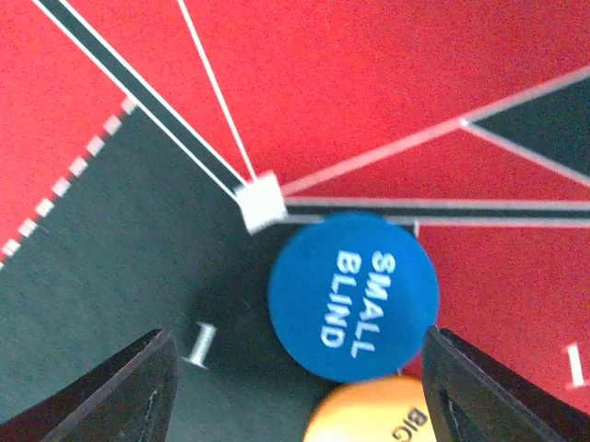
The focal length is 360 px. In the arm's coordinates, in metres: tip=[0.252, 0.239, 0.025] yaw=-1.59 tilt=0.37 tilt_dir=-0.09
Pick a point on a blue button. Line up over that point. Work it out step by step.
Blue button: at (353, 285)
Going straight down, the gripper lands at: (298, 341)
Error right in the picture ≈ 0.016 m
Error up in the picture ≈ 0.016 m
Picture right, in the arm's axes = (cos(yaw), sin(yaw)) = (cos(-1.59), sin(-1.59)) = (-0.019, -1.000)
Picture up, in the arm's axes = (-sin(yaw), cos(yaw)) = (1.000, -0.019)
Move = error right × picture right + error up × picture up = 0.016 × (-0.019, -1.000) + 0.016 × (1.000, -0.019) = (0.016, -0.016) m
Target = tip + move = (0.252, 0.239) + (0.016, -0.016) = (0.268, 0.223) m
Length of the move = √(0.016² + (-0.016)²) = 0.023 m
Already lined up (within 0.02 m)? 0.023 ≥ 0.02, so no
